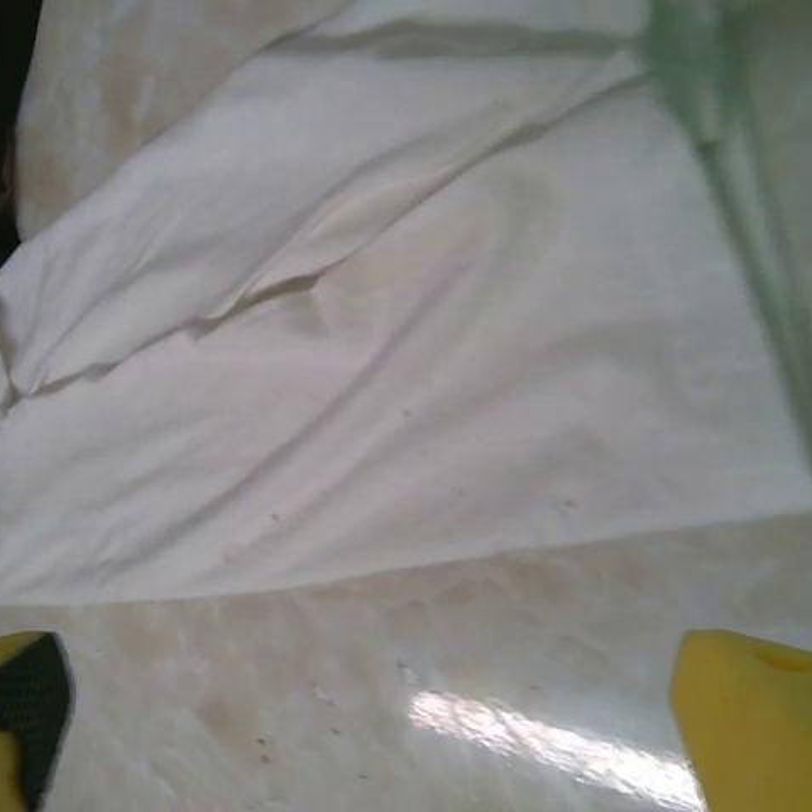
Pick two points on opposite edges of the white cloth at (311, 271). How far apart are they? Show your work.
Actual size ≈ 22.5 cm
Opposite edges: (278, 45), (357, 574)
Apparent size = √((357 - 278)² + (574 - 45)²) = 535 px
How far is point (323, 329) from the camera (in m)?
0.271
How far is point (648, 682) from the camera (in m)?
0.202
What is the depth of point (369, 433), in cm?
26.1
